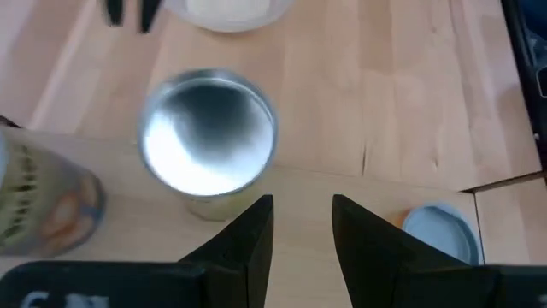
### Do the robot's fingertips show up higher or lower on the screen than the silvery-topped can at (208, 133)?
lower

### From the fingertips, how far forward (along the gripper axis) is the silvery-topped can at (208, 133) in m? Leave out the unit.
0.031

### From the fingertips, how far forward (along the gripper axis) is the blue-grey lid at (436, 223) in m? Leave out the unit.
0.087

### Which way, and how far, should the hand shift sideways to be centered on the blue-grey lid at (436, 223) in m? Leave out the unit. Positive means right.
+0.114

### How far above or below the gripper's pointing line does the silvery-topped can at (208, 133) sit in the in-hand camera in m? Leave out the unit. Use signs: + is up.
+0.021

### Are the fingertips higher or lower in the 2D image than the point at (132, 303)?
higher

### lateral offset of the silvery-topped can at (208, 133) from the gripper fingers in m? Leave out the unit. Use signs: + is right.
-0.042

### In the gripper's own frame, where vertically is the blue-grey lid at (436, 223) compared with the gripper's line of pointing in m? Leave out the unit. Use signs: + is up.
-0.066

